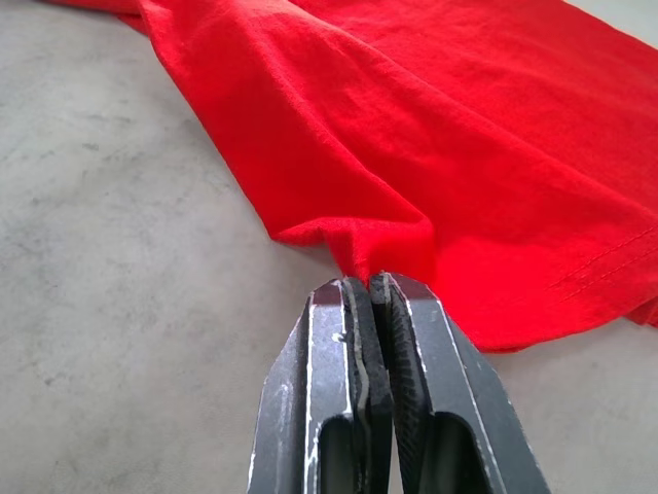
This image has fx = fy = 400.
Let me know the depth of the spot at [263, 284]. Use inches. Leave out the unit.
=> 5.6
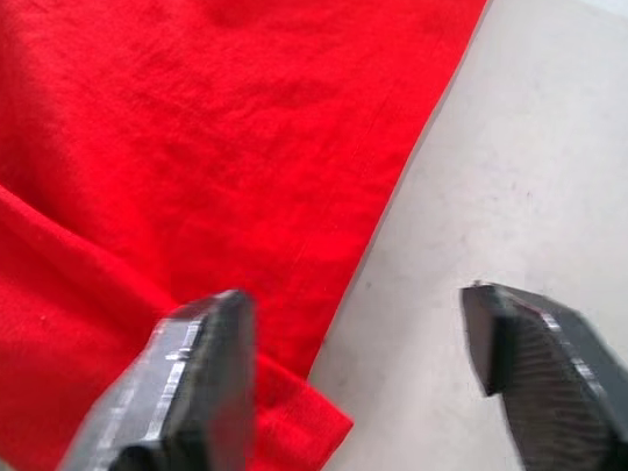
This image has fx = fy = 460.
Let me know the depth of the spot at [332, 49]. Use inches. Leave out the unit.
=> 6.1
